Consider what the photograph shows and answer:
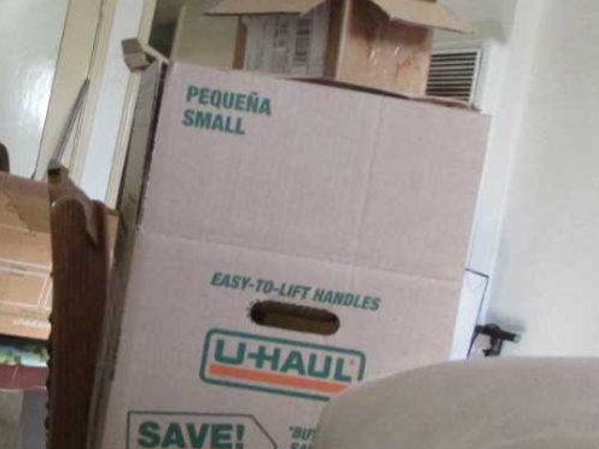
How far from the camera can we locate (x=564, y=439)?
549 millimetres

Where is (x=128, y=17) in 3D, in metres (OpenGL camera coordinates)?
(-0.74, 0.90, -4.17)

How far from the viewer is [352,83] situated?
1055 mm

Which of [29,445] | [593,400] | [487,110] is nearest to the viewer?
[593,400]

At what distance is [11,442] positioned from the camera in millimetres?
3075

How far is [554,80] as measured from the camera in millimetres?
3450

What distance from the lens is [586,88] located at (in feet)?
11.0

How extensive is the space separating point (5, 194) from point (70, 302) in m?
1.21

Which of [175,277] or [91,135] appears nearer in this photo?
[175,277]

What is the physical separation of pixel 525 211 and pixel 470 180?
247cm

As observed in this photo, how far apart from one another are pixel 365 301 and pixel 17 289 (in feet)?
4.78

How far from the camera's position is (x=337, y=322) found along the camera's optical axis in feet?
3.36

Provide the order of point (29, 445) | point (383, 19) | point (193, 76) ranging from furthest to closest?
point (29, 445) → point (383, 19) → point (193, 76)

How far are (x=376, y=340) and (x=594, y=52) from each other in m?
2.55

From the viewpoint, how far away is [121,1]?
4152 mm

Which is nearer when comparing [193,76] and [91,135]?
[193,76]

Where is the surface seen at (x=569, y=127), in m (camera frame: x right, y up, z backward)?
(0.87, 0.32, -3.37)

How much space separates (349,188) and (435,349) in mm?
194

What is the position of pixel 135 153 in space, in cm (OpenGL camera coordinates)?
(-18, 8, -108)

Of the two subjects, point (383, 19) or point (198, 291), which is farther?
point (383, 19)

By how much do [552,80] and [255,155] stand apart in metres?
2.67

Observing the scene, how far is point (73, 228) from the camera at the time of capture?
1.00 metres

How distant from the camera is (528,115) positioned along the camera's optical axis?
351 cm
